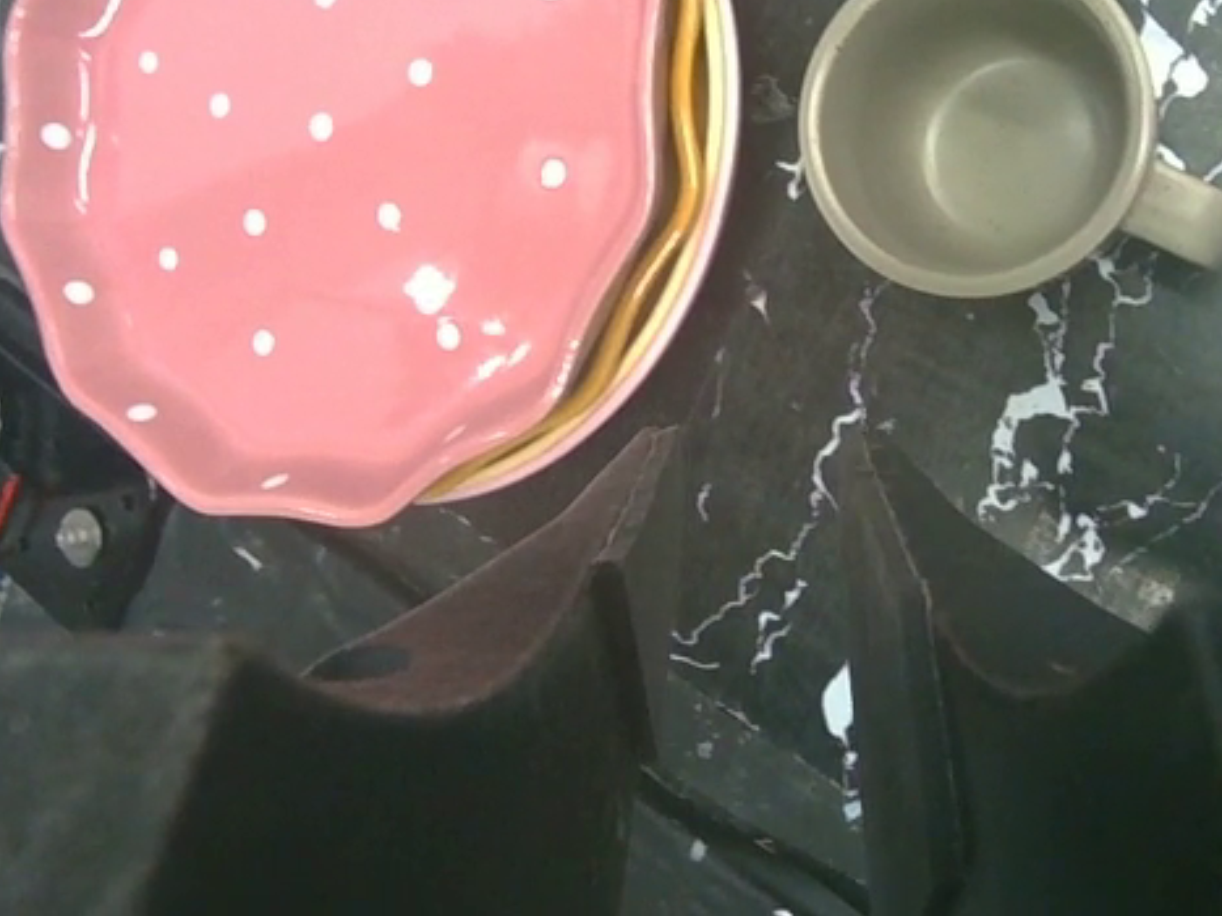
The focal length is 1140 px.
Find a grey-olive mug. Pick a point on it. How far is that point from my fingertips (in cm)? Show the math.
Where the fingertips would meet: pixel (713, 439), depth ≈ 14.9 cm
Grey-olive mug: pixel (982, 168), depth ≈ 25.4 cm
Forward = object depth − fingertip depth = 25.4 − 14.9 = 10.5 cm
Right of the fingertips ≈ 5.4 cm
Down from the fingertips ≈ -4.8 cm
Total distance = √(forward² + right² + down²) = √(10.5² + 5.4² + (-4.8)²) = 12.7 cm
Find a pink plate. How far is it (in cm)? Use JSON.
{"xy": [336, 58], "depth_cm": 27.8}
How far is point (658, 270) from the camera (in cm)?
25.0
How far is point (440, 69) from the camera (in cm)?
26.8
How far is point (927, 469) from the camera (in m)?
0.27
